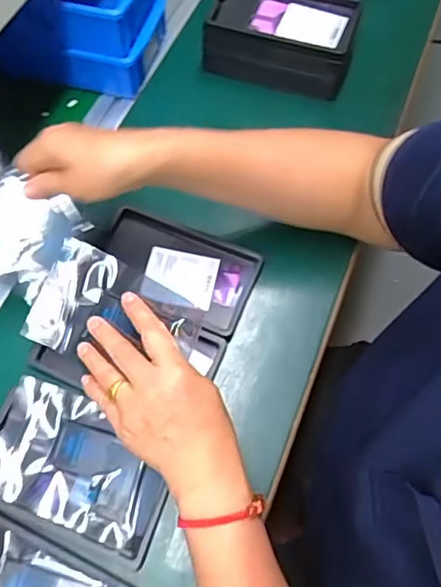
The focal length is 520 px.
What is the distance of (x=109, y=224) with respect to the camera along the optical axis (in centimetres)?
52.2

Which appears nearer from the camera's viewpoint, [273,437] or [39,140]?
[39,140]

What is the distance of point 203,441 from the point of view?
37.5 centimetres

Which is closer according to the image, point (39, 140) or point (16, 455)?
point (39, 140)

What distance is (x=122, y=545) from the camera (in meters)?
0.418

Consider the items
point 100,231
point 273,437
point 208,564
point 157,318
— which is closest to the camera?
point 208,564

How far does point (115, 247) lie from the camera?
1.682 feet

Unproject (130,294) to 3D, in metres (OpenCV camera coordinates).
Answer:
(-0.074, 0.001, 0.419)

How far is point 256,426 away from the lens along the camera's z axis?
451 mm

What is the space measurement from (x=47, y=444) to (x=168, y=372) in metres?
0.139

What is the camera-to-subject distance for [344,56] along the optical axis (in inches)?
21.39

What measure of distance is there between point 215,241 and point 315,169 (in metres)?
0.132

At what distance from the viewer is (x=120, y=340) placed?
408 millimetres

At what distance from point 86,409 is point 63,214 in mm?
169

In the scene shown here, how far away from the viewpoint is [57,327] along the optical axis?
1.469 feet

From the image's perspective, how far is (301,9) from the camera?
575 millimetres

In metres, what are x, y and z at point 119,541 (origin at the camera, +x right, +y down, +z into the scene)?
(-0.080, 0.195, 0.419)

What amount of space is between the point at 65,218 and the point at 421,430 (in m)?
0.316

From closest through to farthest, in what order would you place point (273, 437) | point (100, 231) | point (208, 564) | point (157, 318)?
point (208, 564) < point (157, 318) < point (273, 437) < point (100, 231)

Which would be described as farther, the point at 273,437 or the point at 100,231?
the point at 100,231

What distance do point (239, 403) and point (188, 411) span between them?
0.294 ft

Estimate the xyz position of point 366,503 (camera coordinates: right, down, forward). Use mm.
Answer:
(82, 118, 309)

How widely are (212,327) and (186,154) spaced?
0.160 m
